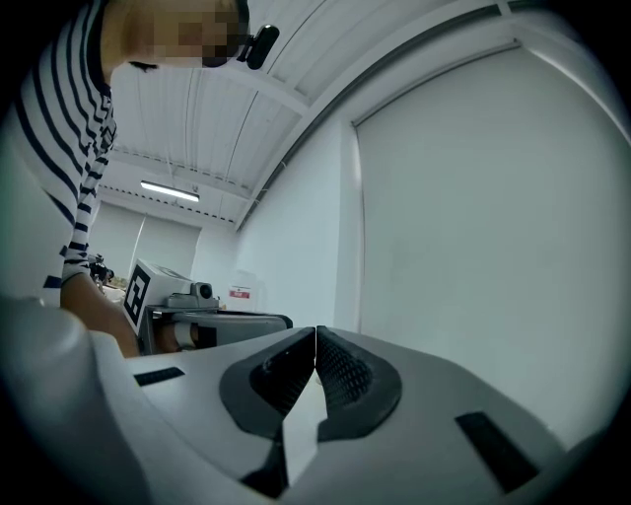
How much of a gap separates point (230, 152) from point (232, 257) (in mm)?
2719

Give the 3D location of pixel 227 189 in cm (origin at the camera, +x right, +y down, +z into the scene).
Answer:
(-153.3, -109.5, 223.0)

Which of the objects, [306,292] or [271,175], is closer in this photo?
[306,292]

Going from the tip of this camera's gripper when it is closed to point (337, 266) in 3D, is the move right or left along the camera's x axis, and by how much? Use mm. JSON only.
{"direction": "right", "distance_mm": 95}

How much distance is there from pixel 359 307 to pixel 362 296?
0.053 meters

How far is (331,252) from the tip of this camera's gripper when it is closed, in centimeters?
56.6

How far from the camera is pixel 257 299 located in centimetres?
132.0

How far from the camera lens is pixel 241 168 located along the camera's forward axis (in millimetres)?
1931

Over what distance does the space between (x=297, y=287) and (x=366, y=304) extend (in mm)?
391

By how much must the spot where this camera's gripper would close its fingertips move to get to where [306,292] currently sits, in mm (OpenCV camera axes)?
(-47, 147, 645)

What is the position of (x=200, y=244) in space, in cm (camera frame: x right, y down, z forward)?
(-301.1, -24.7, 331.1)

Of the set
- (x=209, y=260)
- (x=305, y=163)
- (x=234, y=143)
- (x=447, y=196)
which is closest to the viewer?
(x=447, y=196)

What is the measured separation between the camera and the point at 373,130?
83.8 cm

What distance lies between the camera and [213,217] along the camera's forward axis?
140.29 inches

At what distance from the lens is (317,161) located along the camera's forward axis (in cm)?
100.4

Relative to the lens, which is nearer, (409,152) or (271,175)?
(409,152)

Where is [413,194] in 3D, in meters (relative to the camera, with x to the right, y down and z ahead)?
(0.424, -0.258, 0.563)

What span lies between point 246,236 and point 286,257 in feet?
6.642

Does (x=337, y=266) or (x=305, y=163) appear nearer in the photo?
(x=337, y=266)

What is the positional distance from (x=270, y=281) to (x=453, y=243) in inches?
46.28

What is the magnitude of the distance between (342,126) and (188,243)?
14.107 feet

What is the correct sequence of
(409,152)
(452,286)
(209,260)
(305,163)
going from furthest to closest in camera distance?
1. (209,260)
2. (305,163)
3. (409,152)
4. (452,286)

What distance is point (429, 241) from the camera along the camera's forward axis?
1.578 feet

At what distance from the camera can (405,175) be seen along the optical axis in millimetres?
606

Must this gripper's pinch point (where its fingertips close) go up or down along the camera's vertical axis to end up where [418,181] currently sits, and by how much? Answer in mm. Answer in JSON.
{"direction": "up", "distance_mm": 371}

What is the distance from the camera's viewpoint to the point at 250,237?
2308 millimetres

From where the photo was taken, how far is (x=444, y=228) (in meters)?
0.443
